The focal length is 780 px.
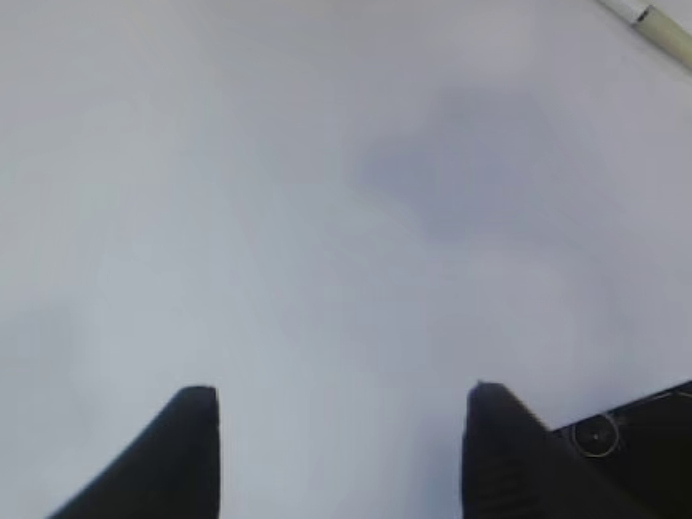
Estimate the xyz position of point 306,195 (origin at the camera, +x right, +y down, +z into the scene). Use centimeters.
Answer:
(-1.8, -2.8, 34.6)

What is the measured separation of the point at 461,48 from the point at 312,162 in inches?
3.38

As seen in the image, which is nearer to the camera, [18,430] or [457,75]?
[18,430]

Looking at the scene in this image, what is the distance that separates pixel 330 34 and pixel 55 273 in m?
0.163

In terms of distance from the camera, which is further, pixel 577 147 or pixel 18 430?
pixel 577 147

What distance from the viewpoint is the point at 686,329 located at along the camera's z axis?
0.342m

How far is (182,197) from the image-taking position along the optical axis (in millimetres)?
345

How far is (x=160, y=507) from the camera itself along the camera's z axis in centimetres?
8.5

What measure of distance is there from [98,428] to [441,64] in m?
0.219

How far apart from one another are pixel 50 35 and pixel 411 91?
0.166 meters

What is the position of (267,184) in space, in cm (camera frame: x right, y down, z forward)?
(-3.5, -3.3, 34.7)

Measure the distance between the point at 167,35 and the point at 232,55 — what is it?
0.103 ft

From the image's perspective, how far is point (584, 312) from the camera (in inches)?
13.47

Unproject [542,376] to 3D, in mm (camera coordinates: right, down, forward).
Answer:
(83, 49, 338)

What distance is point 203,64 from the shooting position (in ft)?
1.161

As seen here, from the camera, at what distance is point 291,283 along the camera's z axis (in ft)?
1.119

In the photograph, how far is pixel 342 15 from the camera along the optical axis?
0.359m

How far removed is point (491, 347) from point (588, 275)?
0.053 metres

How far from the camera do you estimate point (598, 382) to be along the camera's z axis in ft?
1.110

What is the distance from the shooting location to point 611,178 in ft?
1.150
